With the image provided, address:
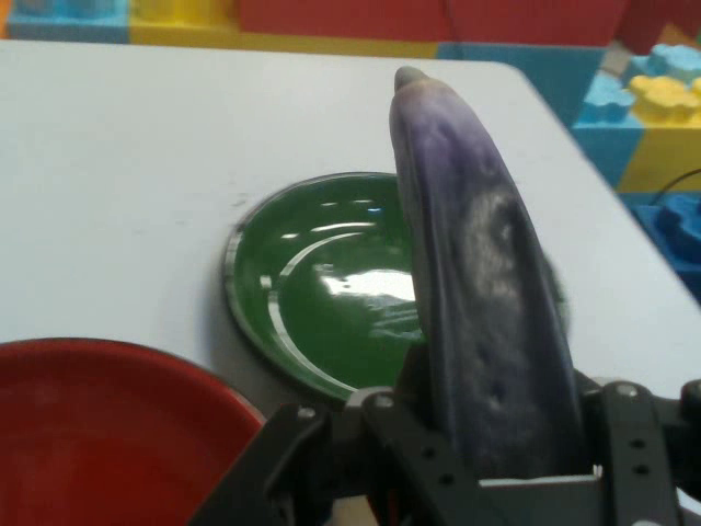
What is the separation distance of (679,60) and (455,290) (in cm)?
155.1

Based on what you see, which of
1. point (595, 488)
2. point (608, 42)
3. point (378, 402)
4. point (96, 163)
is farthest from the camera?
point (608, 42)

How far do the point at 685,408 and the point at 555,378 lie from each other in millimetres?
27

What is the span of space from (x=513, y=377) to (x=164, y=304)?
0.313 meters

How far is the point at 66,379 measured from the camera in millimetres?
341

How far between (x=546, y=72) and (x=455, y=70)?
0.427 m

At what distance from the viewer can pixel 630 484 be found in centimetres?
10.3

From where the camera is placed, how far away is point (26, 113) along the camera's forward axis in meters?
0.553

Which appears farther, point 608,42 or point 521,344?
point 608,42

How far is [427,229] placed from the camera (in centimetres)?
16.2

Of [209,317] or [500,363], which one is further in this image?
[209,317]

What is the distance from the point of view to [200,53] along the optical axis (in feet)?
2.232

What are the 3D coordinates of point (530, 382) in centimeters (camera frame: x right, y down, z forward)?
(4.0, 2.7, 14.7)

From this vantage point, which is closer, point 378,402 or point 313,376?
point 378,402

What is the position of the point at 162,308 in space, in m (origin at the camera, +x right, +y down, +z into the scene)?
(-0.118, 0.029, 0.417)

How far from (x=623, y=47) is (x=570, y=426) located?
293.0 cm

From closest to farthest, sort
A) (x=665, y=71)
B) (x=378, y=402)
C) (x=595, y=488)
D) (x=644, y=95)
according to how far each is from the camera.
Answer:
1. (x=595, y=488)
2. (x=378, y=402)
3. (x=644, y=95)
4. (x=665, y=71)

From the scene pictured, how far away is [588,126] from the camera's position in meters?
1.233

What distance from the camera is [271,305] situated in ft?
1.399

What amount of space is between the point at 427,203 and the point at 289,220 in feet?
1.022

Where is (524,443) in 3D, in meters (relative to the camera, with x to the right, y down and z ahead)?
(0.037, 0.039, 0.142)

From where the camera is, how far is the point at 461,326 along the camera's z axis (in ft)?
0.496

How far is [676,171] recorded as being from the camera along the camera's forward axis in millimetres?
1369
